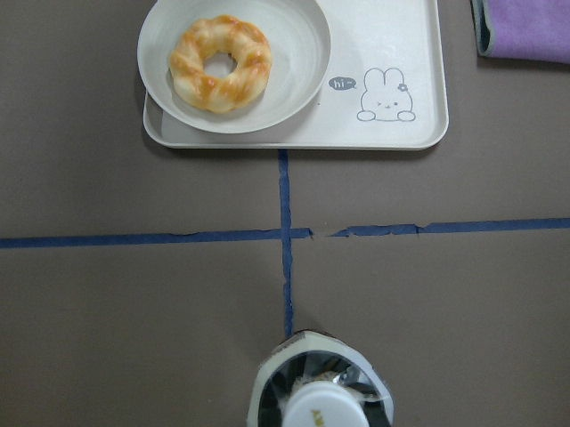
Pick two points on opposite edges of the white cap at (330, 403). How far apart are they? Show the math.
Real size ≈ 2.9 cm
Opposite edges: (287, 403), (359, 403)
Apparent size = 359 - 287 = 72 px
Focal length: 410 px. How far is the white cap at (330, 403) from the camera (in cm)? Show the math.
Distance from the camera = focal length × real size / apparent size = 410 × 2.9 / 72 = 16.5 cm
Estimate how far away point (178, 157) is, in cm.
42.0
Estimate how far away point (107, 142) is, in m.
0.425
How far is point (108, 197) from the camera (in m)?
0.409
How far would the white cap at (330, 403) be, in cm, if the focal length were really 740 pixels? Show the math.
Distance from the camera = focal length × real size / apparent size = 740 × 2.9 / 72 = 29.8 cm
